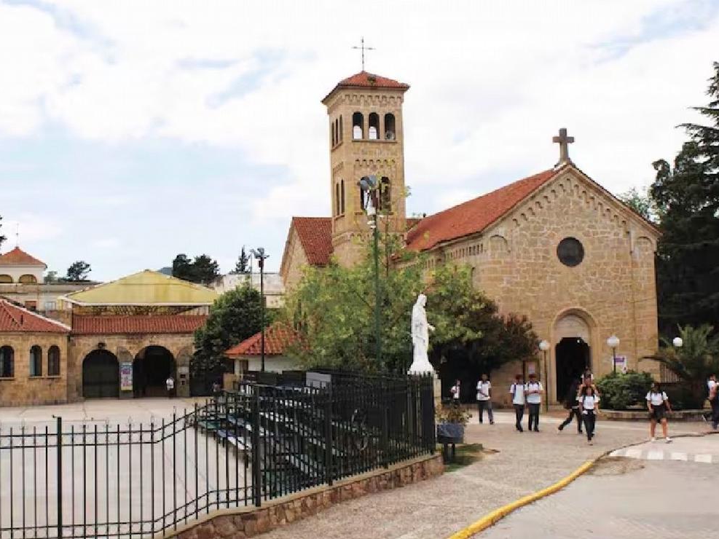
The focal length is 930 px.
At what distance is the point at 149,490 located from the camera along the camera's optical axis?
50.3ft

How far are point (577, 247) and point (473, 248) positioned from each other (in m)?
4.23

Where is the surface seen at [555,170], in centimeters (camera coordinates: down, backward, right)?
(-397, -3720, 781)

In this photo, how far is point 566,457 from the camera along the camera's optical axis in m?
18.1

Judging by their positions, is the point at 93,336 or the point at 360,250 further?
the point at 93,336

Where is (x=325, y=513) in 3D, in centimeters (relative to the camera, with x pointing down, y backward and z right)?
(327, -1239, -45)

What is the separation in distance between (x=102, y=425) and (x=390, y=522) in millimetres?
19640

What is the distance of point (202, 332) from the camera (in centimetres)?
5169

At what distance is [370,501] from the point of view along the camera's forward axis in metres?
13.2

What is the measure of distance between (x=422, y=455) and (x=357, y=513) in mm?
3473

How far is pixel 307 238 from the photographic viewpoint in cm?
5228

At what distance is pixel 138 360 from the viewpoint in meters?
56.5

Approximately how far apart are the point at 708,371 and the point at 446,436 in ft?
45.2

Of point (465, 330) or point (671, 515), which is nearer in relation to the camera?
point (671, 515)

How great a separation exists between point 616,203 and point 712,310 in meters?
9.55

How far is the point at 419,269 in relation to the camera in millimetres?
31093

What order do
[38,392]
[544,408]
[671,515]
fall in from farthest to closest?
[38,392]
[544,408]
[671,515]

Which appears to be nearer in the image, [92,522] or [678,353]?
[92,522]

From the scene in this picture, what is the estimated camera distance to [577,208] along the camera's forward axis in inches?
1473

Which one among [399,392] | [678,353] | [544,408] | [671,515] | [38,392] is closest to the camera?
[671,515]

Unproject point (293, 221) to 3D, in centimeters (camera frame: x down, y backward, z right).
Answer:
(-279, -5400, -387)

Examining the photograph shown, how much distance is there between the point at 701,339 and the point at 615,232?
10314 millimetres

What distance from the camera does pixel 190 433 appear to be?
29036 millimetres
